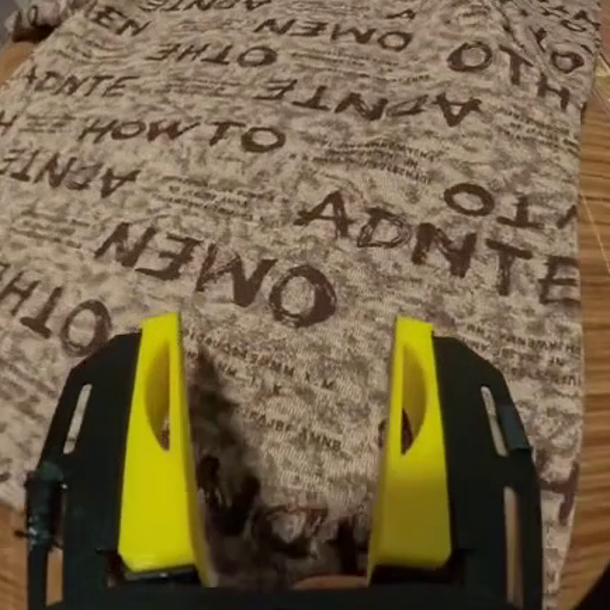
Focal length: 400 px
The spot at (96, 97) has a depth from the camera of 32.8 centimetres.
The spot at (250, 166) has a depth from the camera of 26.1 centimetres.
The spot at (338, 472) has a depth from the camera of 17.2 centimetres.
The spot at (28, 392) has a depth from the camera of 20.7 centimetres.
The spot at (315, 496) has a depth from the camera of 16.8 centimetres.
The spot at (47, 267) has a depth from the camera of 24.7 centimetres.
